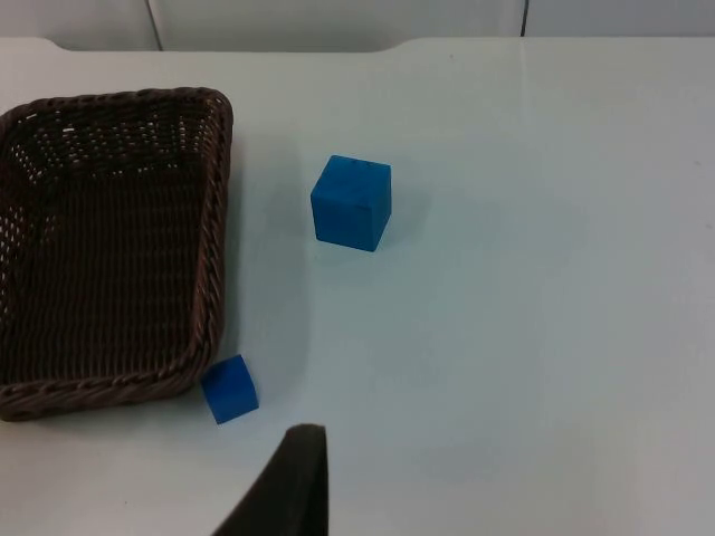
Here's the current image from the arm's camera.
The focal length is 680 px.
**Locate a large blue block with one point.**
(352, 202)

**What depth would a depth sensor at the camera report for the point at (484, 53)? (Unit: m)**
0.708

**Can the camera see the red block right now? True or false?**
False

